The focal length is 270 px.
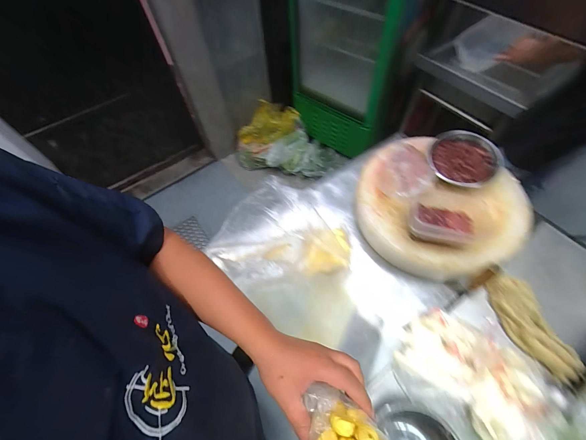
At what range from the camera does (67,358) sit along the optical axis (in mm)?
174

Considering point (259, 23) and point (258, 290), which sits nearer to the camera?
point (258, 290)

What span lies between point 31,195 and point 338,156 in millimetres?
1750

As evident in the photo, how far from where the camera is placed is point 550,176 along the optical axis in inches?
51.04

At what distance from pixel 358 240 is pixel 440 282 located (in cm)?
22.5

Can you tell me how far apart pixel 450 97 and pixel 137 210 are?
1278 mm

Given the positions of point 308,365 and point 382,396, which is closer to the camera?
point 308,365

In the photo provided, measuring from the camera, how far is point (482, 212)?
61.6 cm

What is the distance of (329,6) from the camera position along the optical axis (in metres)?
1.10

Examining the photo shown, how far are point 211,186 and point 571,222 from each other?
2.00 m

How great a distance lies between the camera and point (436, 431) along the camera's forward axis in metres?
0.49

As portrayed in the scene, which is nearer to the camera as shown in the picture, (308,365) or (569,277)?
(308,365)

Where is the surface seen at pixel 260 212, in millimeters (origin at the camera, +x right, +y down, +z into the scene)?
(-77, -17, 636)

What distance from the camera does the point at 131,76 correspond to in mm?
1439

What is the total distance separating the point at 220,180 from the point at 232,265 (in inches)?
53.97

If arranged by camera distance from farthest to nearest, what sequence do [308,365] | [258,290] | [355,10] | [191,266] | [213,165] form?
[213,165] > [355,10] > [258,290] > [191,266] > [308,365]

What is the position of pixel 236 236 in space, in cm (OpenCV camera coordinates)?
(-13.2, 3.8, 62.7)

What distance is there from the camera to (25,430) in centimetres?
14.2

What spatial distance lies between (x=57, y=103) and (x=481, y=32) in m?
1.81

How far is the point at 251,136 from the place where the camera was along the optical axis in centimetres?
168.6

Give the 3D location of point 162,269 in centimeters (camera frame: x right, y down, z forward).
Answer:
(-17.9, 6.8, 36.9)

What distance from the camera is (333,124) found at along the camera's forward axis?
1.61 meters

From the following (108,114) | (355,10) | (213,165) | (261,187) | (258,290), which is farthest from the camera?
(213,165)
